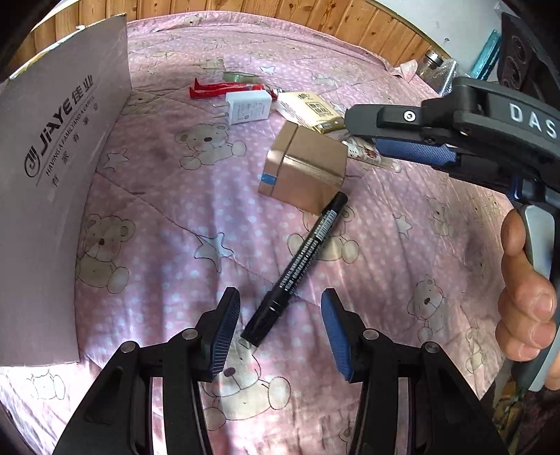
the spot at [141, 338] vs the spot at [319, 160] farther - The spot at [319, 160]
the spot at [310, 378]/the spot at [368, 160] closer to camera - The spot at [310, 378]
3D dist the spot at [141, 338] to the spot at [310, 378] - 109 mm
